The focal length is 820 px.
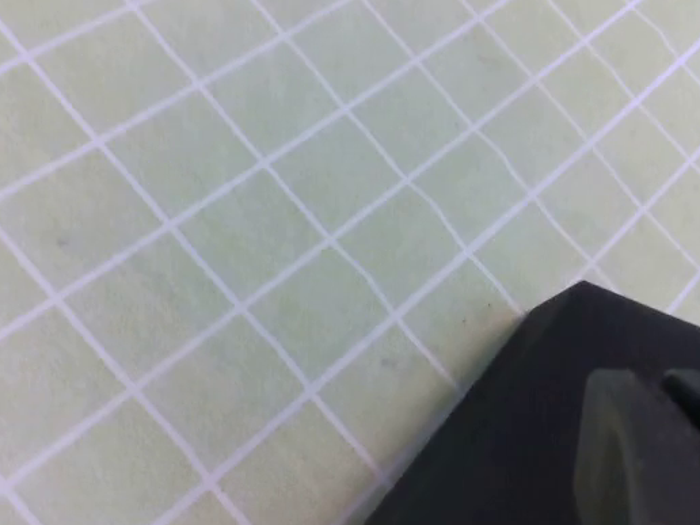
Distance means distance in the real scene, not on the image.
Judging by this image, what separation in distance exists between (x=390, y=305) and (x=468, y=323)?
0.034 metres

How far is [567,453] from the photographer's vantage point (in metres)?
0.280

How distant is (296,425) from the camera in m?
0.283

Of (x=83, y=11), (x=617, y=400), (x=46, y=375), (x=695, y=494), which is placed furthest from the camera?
(x=83, y=11)

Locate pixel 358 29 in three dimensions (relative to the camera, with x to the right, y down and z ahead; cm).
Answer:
(0.4, -10.1, 35.5)

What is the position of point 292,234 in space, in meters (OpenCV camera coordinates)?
(-0.022, -0.011, 0.309)

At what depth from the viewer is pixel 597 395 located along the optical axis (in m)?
0.105

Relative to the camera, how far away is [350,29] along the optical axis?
1.159 ft

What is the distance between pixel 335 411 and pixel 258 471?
35 mm

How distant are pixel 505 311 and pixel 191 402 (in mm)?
133

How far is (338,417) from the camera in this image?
29.1 cm

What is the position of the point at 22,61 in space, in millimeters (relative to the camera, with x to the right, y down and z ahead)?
(-116, -71, 291)

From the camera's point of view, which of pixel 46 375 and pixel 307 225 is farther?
pixel 307 225

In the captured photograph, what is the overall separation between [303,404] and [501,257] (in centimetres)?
11.0

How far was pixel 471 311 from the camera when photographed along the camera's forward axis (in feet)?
1.074

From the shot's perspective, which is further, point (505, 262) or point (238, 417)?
point (505, 262)

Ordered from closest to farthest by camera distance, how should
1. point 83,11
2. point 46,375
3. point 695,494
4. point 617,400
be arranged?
point 695,494 → point 617,400 → point 46,375 → point 83,11

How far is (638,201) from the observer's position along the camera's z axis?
38.4 cm

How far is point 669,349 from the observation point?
30.3cm

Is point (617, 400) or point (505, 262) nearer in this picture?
point (617, 400)

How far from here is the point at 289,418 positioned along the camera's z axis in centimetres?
28.3

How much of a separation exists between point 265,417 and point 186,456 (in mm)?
30
